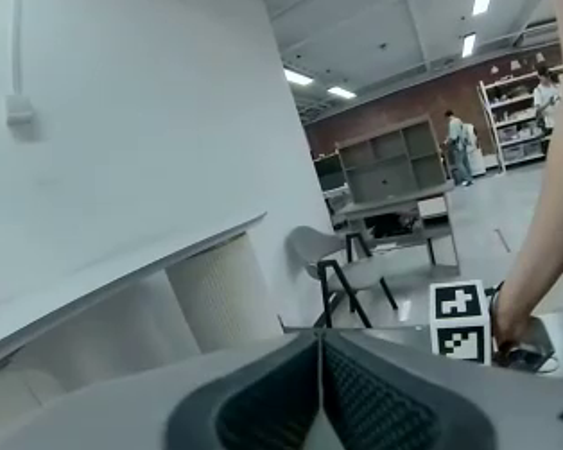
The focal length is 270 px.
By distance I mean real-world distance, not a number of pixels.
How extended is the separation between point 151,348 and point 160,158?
808 mm

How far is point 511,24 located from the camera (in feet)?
9.566

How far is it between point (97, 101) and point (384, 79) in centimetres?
506.5

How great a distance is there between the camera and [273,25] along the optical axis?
258.4 centimetres

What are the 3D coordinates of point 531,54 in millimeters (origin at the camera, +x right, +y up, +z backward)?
(4802, 3240, -3299)

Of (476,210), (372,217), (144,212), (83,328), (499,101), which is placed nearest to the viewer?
(83,328)

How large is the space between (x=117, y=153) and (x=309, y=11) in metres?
2.674

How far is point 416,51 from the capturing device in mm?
3776

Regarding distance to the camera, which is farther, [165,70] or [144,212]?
[165,70]

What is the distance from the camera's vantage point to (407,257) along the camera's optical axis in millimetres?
2542

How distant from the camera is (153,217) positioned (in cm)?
111.4

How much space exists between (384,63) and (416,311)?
443.8cm

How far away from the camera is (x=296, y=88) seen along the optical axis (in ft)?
14.247

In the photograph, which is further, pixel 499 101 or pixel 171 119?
pixel 499 101

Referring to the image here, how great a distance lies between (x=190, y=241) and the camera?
27.31 inches

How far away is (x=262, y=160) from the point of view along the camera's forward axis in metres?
1.761

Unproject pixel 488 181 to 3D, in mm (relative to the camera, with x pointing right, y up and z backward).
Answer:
(3844, 740, -4130)

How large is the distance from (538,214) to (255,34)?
7.727 ft

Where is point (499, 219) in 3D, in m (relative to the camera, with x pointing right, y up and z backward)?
(2.455, 0.011, -2.496)

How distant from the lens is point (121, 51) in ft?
3.360

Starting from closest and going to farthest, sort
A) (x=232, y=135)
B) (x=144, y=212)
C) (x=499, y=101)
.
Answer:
1. (x=144, y=212)
2. (x=232, y=135)
3. (x=499, y=101)

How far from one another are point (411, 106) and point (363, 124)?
40.30 inches

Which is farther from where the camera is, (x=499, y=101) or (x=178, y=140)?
(x=499, y=101)
